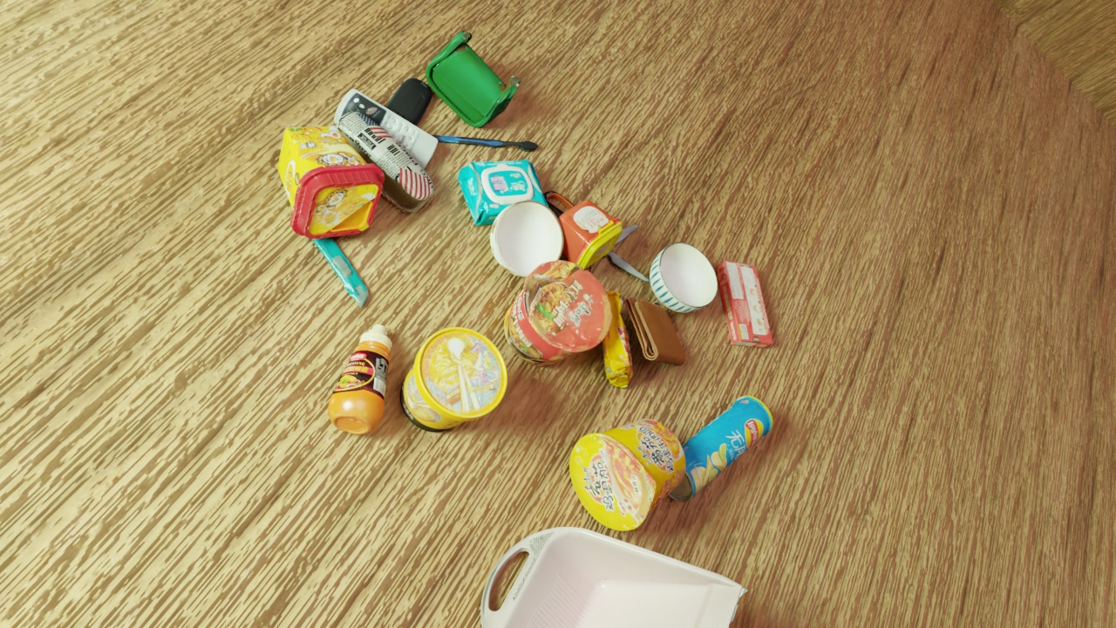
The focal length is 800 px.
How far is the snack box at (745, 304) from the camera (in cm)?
140.5
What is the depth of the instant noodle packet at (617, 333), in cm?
119.2
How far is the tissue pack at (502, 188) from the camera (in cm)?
123.3
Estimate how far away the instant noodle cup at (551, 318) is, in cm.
114.6
